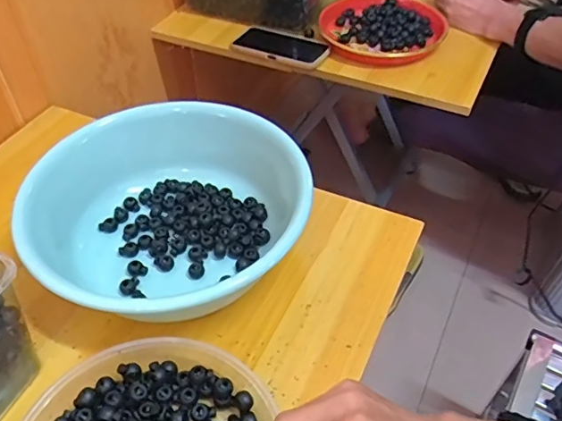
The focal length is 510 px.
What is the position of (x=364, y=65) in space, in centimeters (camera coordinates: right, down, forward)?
(13.4, -23.2, 84.5)

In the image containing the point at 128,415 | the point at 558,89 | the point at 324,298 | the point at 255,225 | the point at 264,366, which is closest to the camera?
the point at 128,415

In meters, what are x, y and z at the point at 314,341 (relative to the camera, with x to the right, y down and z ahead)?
(0.033, 0.131, 0.507)

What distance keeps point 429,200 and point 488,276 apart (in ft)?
0.980

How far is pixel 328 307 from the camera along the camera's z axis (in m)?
0.535

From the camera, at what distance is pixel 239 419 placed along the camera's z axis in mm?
436

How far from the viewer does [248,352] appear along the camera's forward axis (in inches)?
19.59

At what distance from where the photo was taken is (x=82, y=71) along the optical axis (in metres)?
0.838

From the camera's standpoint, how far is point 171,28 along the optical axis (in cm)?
94.0

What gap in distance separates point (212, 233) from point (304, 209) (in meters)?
0.148

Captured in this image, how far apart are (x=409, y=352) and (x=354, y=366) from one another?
58.1 cm

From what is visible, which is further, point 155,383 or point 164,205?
point 164,205

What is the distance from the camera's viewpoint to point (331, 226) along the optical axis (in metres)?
0.613

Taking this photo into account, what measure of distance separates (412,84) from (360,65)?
8.8cm

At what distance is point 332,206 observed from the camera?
2.097 ft

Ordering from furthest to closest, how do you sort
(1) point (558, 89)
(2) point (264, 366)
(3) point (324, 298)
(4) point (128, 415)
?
(1) point (558, 89), (3) point (324, 298), (2) point (264, 366), (4) point (128, 415)

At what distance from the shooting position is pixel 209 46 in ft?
2.978

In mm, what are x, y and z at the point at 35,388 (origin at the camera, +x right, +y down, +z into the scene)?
(-242, 175, 483)

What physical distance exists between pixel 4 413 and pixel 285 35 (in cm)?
72.7

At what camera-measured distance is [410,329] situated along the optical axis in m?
1.067

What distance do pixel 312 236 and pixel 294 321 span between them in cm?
11.6

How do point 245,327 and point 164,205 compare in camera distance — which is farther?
point 164,205

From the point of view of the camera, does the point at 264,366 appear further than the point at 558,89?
No
